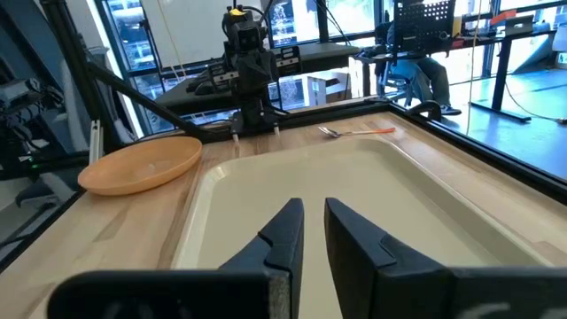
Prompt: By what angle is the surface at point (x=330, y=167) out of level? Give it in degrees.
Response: 1 degree

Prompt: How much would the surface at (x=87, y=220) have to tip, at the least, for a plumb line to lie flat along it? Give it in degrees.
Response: 90 degrees

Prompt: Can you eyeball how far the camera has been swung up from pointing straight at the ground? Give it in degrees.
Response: 65 degrees

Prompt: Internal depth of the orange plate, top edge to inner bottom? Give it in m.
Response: 0.034 metres

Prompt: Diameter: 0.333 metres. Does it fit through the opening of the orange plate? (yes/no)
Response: No

